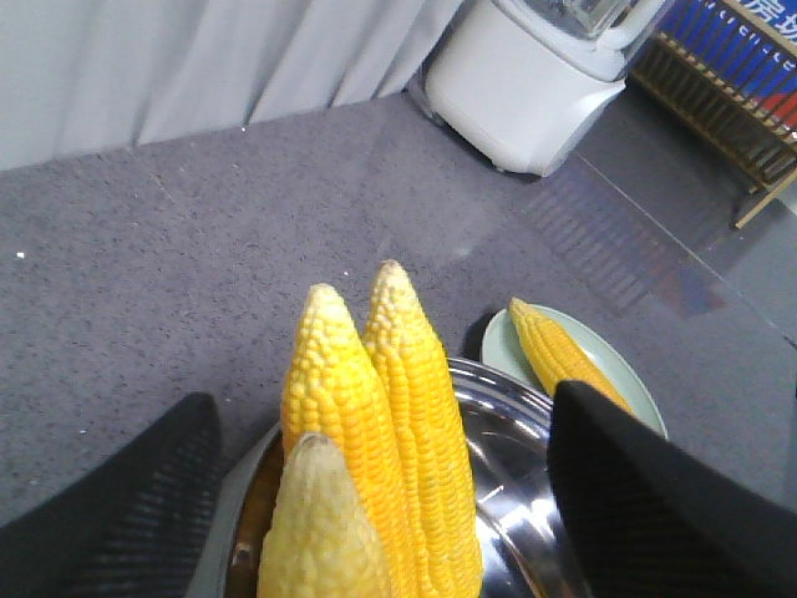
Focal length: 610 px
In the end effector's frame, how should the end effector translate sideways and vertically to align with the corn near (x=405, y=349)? right: 0.4 inches, then down: 2.2 inches
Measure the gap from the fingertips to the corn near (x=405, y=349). 5.6 inches
